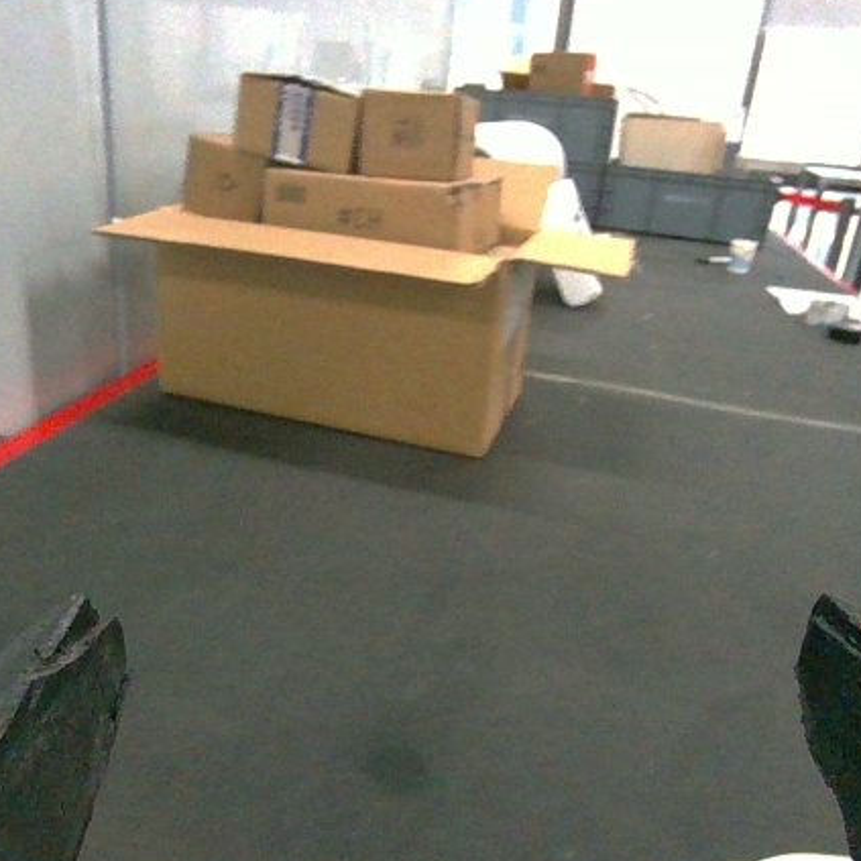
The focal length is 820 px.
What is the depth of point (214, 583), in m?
0.74
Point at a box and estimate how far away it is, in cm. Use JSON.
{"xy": [416, 133], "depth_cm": 95.9}
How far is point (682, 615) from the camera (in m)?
0.74
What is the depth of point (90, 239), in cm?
109.0
